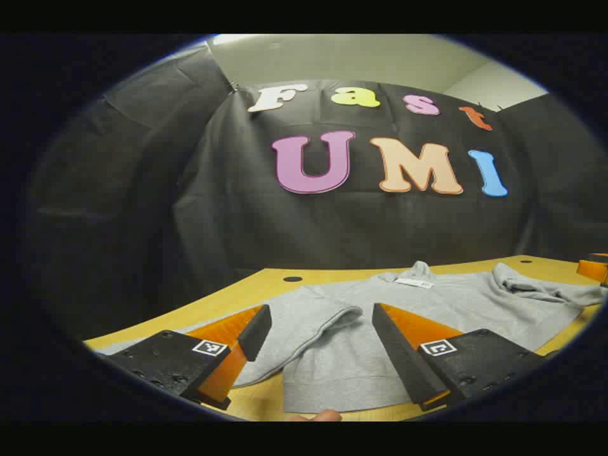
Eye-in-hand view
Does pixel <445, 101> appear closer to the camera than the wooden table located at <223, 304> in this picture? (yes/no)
No
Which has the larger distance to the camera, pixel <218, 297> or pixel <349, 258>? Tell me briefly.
Pixel <349, 258>, I'd say.
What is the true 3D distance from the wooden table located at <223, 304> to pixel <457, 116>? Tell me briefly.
Roughly 120.2 cm.
